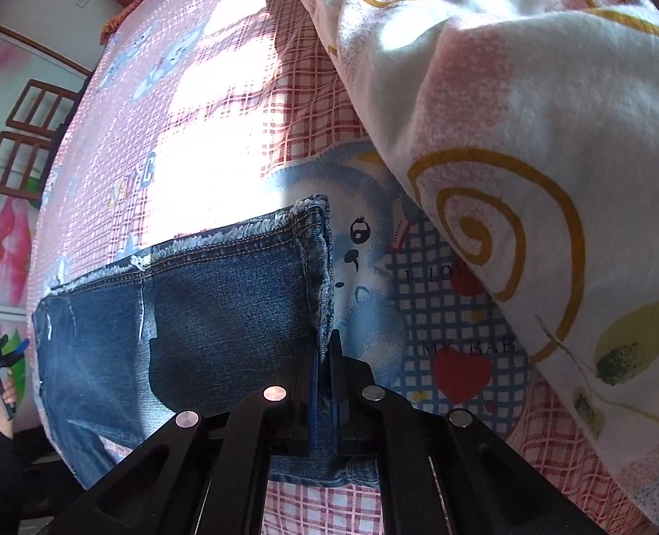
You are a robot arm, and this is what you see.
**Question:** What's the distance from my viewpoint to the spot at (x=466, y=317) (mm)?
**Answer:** 100 mm

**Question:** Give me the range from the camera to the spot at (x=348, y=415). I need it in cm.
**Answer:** 6.9 cm

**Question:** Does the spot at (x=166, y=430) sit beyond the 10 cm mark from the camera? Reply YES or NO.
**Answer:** NO

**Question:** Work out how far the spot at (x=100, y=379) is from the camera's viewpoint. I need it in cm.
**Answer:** 20.5 cm

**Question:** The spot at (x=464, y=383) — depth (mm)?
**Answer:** 97 mm

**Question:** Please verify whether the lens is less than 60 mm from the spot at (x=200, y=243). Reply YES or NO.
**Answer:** NO

